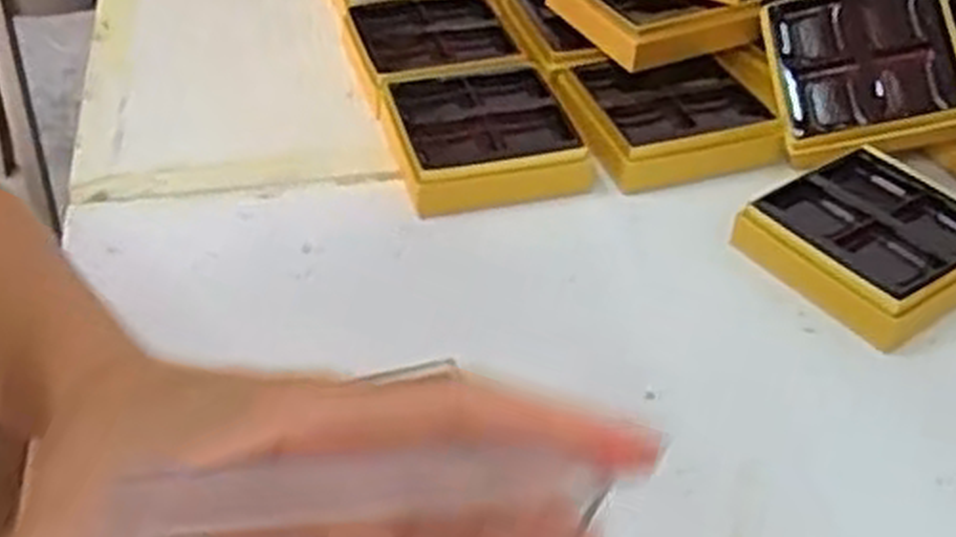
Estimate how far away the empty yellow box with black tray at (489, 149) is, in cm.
60.8
